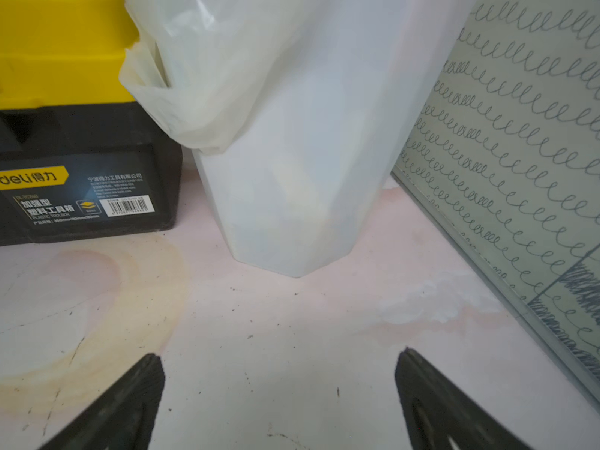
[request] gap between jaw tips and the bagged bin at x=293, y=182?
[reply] 96 mm.
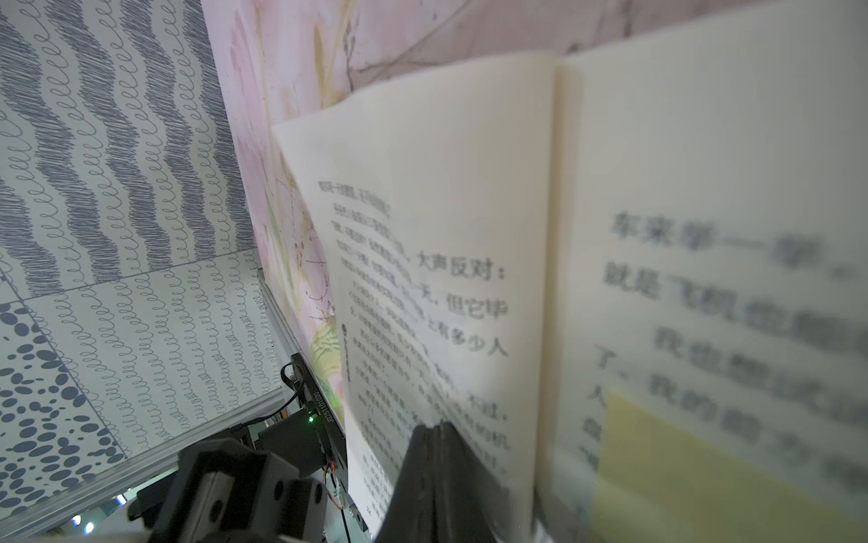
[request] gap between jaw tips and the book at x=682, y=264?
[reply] 80 mm.
